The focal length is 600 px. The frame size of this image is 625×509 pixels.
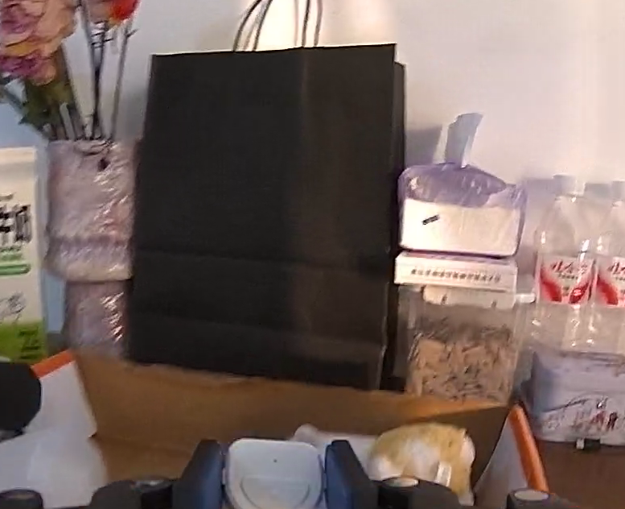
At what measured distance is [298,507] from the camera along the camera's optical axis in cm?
11.9

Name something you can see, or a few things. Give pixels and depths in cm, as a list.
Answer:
- box [522,442]: 31.5 cm
- yellow plush toy [425,450]: 28.2 cm
- white flip-top cap [274,484]: 12.2 cm

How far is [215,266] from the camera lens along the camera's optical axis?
1.854 ft

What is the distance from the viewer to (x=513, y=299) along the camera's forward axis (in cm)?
47.4

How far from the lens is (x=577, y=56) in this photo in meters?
0.560

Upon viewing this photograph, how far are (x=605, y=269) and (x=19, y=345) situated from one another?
60.3cm

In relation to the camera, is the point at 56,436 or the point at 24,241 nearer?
the point at 56,436

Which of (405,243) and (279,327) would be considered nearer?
(405,243)

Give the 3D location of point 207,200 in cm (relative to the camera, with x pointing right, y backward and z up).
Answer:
(-9.8, -56.1, 5.1)

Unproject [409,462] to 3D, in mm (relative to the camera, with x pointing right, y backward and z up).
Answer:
(49, -278, -101)

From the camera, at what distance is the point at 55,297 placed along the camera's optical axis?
0.657 meters

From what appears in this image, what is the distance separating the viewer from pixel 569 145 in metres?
0.573

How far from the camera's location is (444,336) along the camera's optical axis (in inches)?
20.05

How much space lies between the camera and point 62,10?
1.612 feet

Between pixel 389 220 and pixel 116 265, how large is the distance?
11.16 inches

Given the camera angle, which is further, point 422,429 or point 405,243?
point 405,243

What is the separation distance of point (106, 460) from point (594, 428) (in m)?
0.401

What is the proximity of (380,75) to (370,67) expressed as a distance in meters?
0.012
